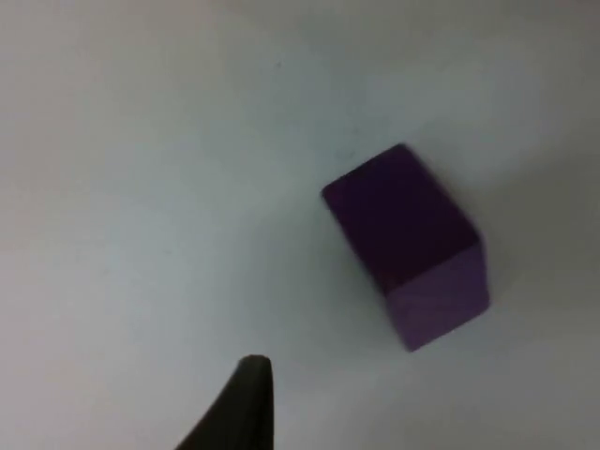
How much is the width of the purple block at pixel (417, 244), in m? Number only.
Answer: 0.030
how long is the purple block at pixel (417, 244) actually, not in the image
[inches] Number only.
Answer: 2.4
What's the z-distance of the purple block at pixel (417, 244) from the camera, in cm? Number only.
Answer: 15.8
